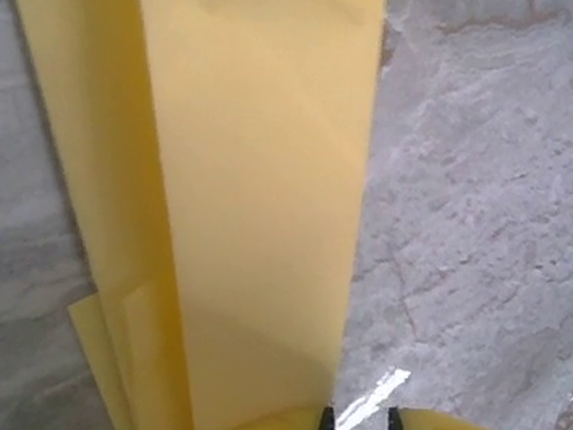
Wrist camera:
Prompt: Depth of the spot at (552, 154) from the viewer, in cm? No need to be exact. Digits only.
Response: 14

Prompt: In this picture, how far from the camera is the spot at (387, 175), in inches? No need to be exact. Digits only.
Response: 4

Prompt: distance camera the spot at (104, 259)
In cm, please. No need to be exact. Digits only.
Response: 7

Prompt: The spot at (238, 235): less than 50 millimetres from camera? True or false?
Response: false

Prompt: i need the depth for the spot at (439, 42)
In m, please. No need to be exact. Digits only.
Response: 0.11

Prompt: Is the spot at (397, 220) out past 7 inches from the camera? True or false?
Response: false

